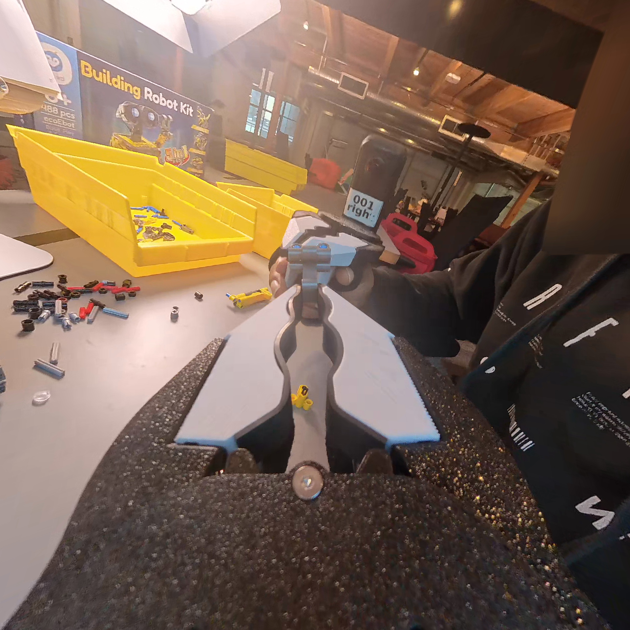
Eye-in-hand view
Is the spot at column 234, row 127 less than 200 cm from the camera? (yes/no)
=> yes
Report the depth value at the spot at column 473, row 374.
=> about 27.8 cm
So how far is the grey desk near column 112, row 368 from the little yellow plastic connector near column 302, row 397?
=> about 16.5 cm
